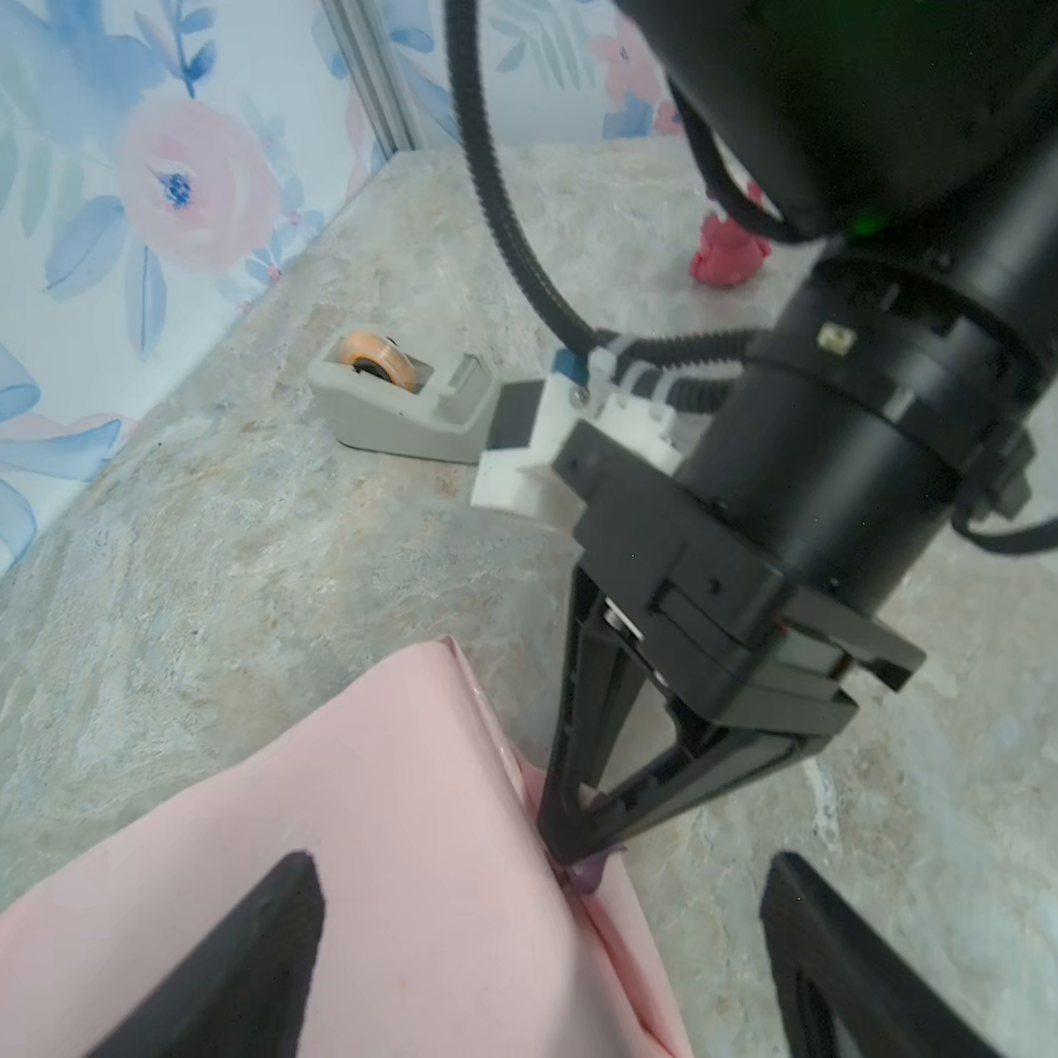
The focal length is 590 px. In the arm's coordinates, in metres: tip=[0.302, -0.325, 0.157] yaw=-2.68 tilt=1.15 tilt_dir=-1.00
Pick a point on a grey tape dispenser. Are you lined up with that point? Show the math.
Grey tape dispenser: at (398, 404)
Where the gripper would land if lowered straight down: (643, 968)
Error right in the image ≈ -0.109 m
Error up in the image ≈ 0.255 m
Image right, in the arm's axes = (cos(yaw), sin(yaw)) = (cos(-2.68), sin(-2.68)) = (-0.895, -0.445)
Image up, in the arm's axes = (-sin(yaw), cos(yaw)) = (0.445, -0.895)
Move = error right × image right + error up × image up = -0.109 × (-0.895, -0.445) + 0.255 × (0.445, -0.895) = (0.211, -0.180) m
New position = tip + move = (0.302, -0.325) + (0.211, -0.180) = (0.513, -0.505) m
Length of the move = √(0.211² + (-0.180)²) = 0.277 m
Lined up (within 0.02 m)? 0.277 ≥ 0.02, so no
